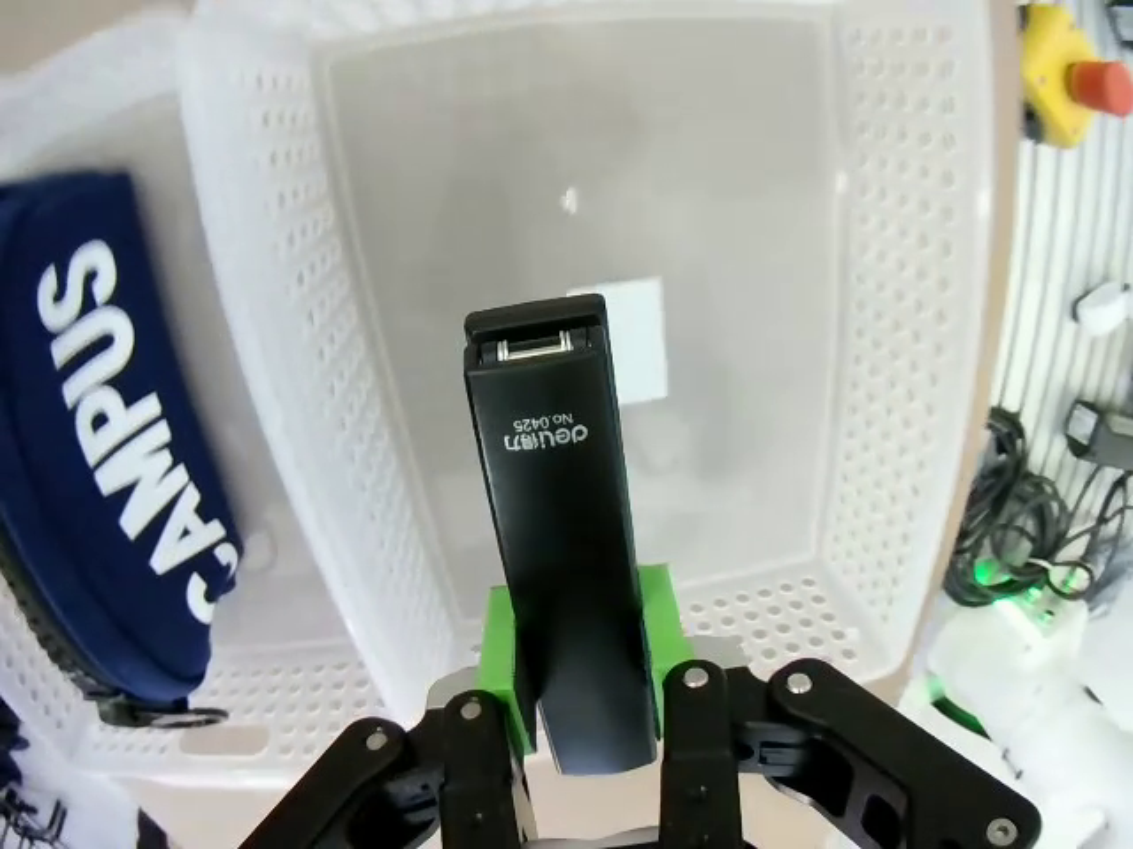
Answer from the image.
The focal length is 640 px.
**Question:** How far should the jaws open to grab the stapler?
**Answer:** 2.7 cm

**Question:** What is the depth value of the stapler?
**Answer:** 12.4 cm

